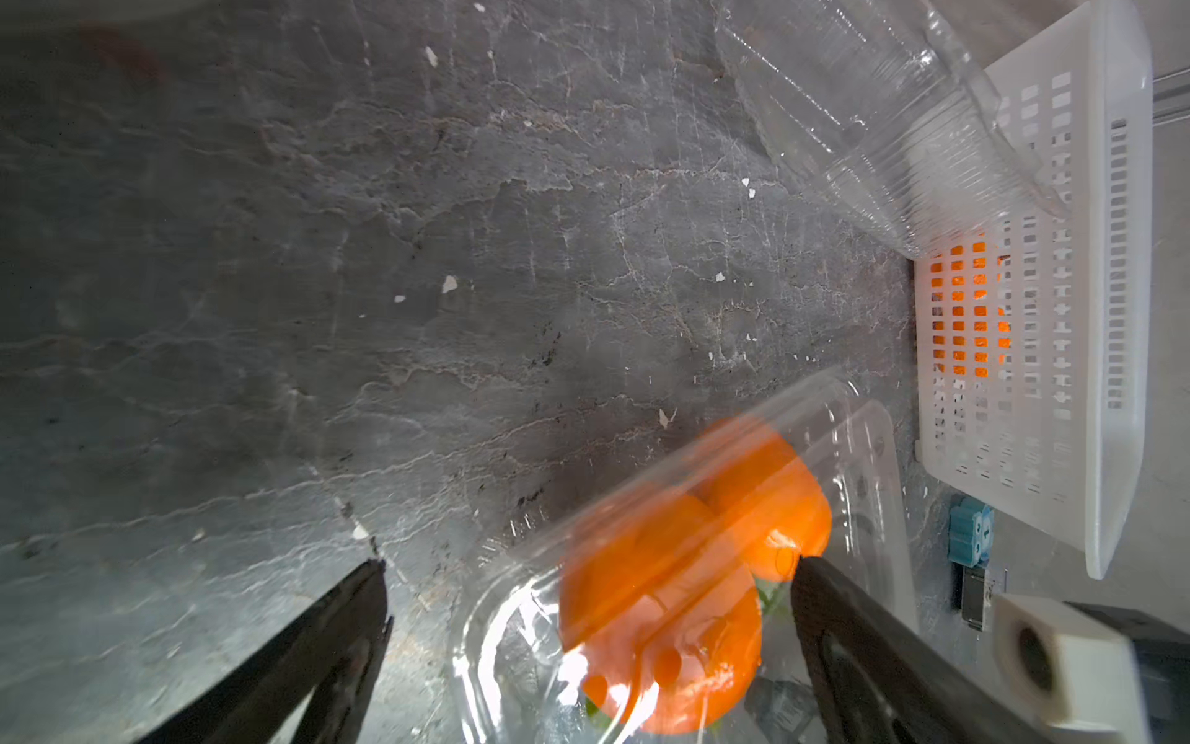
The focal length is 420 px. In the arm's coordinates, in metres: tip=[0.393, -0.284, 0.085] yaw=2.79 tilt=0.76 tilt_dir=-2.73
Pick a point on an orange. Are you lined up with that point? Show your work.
Orange: pixel (671, 639)
Spot straight below the gripper: (489, 511)
Gap right in the image ≈ 0.028 m
Gap up in the image ≈ -0.022 m
Image right, in the arm's axes = (cos(yaw), sin(yaw)) = (cos(2.79), sin(2.79)) = (-0.939, 0.344)
Image up, in the arm's axes = (-sin(yaw), cos(yaw)) = (-0.344, -0.939)
Move = gap right × image right + gap up × image up = 0.028 × (-0.939, 0.344) + (-0.022) × (-0.344, -0.939) = (-0.019, 0.030) m
Goal = tip + move = (0.393, -0.284) + (-0.019, 0.030) = (0.374, -0.254) m
Distance to move = √((-0.019)² + 0.030²) = 0.036 m
Lined up (within 0.02 m)? 0.036 ≥ 0.02, so no
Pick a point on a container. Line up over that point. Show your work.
Container: pixel (1035, 292)
Spot straight below the gripper: (489, 511)
Gap right in the image ≈ 0.327 m
Gap up in the image ≈ 0.091 m
Image right, in the arm's axes = (cos(yaw), sin(yaw)) = (cos(2.79), sin(2.79)) = (-0.939, 0.344)
Image up, in the arm's axes = (-sin(yaw), cos(yaw)) = (-0.344, -0.939)
Move = gap right × image right + gap up × image up = 0.327 × (-0.939, 0.344) + 0.091 × (-0.344, -0.939) = (-0.338, 0.027) m
Goal = tip + move = (0.393, -0.284) + (-0.338, 0.027) = (0.055, -0.257) m
Distance to move = √((-0.338)² + 0.027²) = 0.339 m
Already lined up (within 0.02 m)? 0.339 ≥ 0.02, so no
